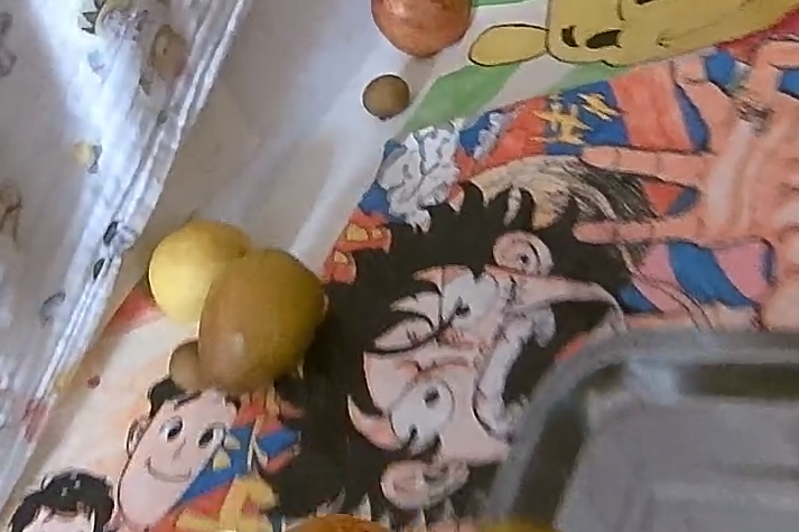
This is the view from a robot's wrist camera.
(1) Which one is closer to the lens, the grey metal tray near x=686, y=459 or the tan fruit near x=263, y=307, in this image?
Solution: grey metal tray
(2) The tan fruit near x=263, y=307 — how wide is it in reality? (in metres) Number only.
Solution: 0.052
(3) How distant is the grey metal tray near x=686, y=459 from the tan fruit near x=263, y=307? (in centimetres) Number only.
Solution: 20.1
